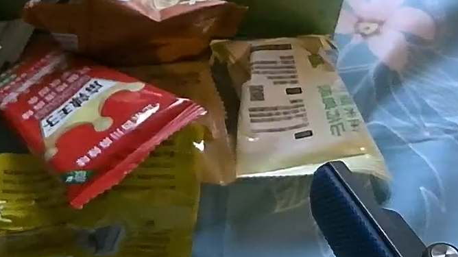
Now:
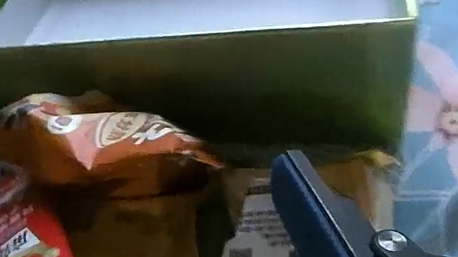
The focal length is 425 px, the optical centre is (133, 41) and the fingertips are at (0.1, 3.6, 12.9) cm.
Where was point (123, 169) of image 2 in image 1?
[173, 27]
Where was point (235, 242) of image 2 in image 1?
[251, 81]
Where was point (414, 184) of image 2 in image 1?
[347, 62]
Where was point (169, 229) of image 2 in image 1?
[195, 80]
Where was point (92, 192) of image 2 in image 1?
[127, 57]
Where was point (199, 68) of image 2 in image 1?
out of view
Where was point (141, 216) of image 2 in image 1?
[168, 74]
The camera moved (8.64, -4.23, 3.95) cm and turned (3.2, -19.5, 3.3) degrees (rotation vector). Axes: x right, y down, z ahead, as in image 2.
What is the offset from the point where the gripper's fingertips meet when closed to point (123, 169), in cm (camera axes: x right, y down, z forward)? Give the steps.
Same point in image 1: (173, 27)
Lens distortion: small
With the camera's turn undone = (173, 27) rotated by (-3.2, 19.5, -3.3) degrees = (330, 44)
Shift in x = 330 - 123 = 207 px
Pixels from centre = 330 - 133 = 197 px
Depth = (focal length × move right - pixels from centre × move ahead) / shift = (425 × 8.64 - 197 × 3.95) / 207 = (3672 - 778.15) / 207 = 2893.85 / 207 = 14.0 cm
Right of the camera ≈ -0.3 cm
Down from the camera ≈ 4.4 cm
From the fingertips = (right, down, depth) - fingertips = (-0.3, 4.4, 14.0) - (0.1, 3.6, 12.9) = (-0.4, 0.8, 1.1) cm
Between the fingers? maybe
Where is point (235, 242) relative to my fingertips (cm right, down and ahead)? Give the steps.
Same point in image 1: (251, 81)
Lens distortion: significant, but it mostly cancels in the depth
With the camera's turn undone = (251, 81) rotated by (-3.2, 19.5, -3.3) degrees = (436, 102)
Shift in x = 436 - 235 = 201 px
Pixels from centre = 436 - 133 = 303 px
Depth = (focal length × move right - pixels from centre × move ahead) / shift = (425 × 8.64 - 303 × 3.95) / 201 = (3672 - 1196.85) / 201 = 2475.15 / 201 = 12.3 cm
Right of the camera ≈ 3.3 cm
Down from the camera ≈ 6.5 cm
From the fingertips = (right, down, depth) - fingertips = (3.3, 6.5, 12.3) - (0.1, 3.6, 12.9) = (3.2, 2.9, -0.6) cm
Between the fingers? no
